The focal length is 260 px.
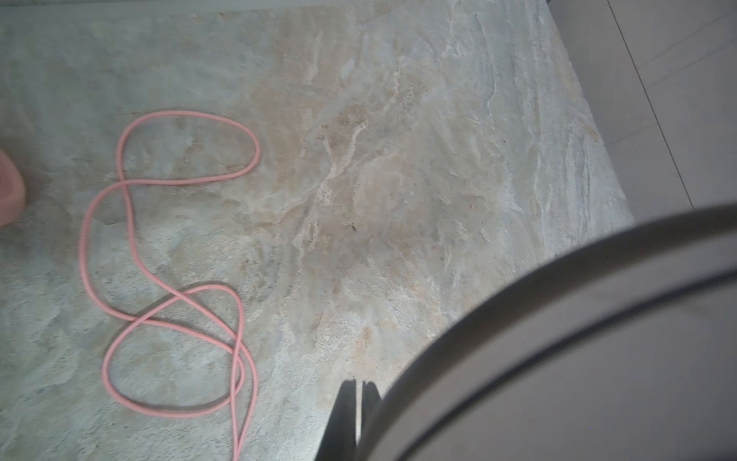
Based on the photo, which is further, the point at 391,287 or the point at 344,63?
the point at 344,63

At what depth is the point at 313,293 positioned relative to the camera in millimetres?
282

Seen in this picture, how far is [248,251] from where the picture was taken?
26.9cm

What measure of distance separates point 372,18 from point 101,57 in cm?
31.7

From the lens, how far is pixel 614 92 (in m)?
0.492

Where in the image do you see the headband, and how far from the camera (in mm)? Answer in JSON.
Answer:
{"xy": [182, 295], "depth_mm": 234}

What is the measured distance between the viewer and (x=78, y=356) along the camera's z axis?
218 millimetres

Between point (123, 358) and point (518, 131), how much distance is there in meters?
0.564

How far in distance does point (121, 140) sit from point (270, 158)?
13.4cm

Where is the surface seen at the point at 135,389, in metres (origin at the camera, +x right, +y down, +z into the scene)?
(-0.194, 0.119, 0.226)

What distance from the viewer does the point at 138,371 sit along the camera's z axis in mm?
229

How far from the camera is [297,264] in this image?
282 millimetres

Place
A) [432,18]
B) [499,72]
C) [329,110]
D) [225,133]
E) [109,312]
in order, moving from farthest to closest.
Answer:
[499,72] > [432,18] > [329,110] > [225,133] > [109,312]

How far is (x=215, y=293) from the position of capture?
25.5 cm

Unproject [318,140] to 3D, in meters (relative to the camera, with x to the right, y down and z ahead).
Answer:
(-0.045, -0.117, 0.309)

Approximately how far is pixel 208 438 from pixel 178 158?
9.99 inches

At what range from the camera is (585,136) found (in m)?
0.461

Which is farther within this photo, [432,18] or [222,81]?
[432,18]
